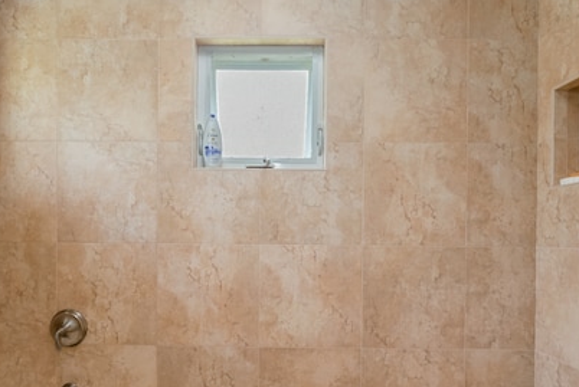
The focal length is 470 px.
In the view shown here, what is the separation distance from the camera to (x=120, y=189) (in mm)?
2000

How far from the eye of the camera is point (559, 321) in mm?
1846

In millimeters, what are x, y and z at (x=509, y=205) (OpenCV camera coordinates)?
(923, 54, 2038)

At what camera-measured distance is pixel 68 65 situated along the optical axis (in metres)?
2.04

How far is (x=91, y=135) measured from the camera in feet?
6.62

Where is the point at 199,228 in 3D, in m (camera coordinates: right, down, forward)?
(-0.38, 0.15, 1.99)

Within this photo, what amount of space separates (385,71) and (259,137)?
2.05ft

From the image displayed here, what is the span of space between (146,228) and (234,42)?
90cm

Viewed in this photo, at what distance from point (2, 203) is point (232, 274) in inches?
41.1

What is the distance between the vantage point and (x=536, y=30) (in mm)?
2109

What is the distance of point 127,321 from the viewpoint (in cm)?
195

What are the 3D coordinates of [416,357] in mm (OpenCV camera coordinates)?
(535, 692, 1957)

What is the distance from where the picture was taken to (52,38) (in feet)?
6.73

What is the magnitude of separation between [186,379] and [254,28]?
1518mm

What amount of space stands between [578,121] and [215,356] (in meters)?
1.76

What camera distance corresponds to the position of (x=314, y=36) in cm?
208

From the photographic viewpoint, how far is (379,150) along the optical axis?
6.70 ft

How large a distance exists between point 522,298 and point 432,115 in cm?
86
